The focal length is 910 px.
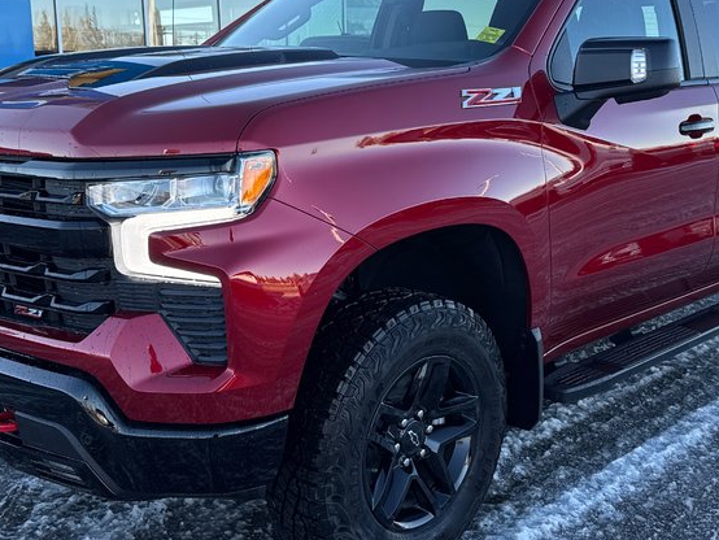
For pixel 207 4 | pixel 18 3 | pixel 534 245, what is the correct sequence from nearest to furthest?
pixel 534 245
pixel 18 3
pixel 207 4

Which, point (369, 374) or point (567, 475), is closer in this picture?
point (369, 374)

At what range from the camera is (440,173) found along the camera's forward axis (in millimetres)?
2538

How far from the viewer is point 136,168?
215cm

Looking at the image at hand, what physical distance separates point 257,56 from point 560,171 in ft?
3.40

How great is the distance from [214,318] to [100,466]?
46 centimetres

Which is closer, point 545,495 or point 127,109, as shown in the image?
point 127,109

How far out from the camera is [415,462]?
2.70 meters

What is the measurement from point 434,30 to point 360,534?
1.77m

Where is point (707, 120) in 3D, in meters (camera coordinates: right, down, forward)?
(1.40, -0.60, 3.59)

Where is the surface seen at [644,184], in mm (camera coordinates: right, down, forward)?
(1030, -308, 3258)

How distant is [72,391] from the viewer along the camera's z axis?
2.21 meters

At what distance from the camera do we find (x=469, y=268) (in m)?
2.93

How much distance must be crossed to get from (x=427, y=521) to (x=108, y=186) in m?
1.33

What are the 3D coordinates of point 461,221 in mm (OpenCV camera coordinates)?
(292, -140, 2600)

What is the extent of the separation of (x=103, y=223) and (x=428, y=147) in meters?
0.90

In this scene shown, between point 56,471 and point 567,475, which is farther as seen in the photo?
point 567,475

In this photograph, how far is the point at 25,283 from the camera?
2365mm

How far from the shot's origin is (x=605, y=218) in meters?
3.11

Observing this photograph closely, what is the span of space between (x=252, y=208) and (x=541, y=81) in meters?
1.20

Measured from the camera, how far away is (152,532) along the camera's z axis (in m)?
2.97

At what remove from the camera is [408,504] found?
107 inches

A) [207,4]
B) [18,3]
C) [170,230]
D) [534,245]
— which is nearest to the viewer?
[170,230]
